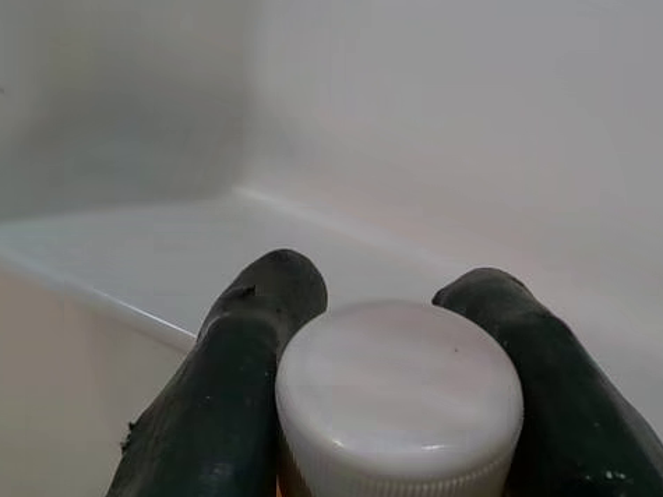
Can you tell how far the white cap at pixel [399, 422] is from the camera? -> I'd say 0.06 meters.
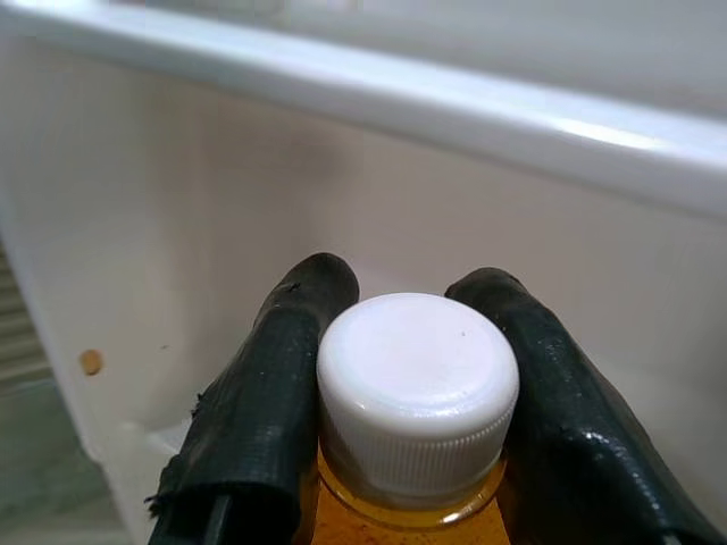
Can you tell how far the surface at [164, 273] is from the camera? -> I'd say 0.22 meters.
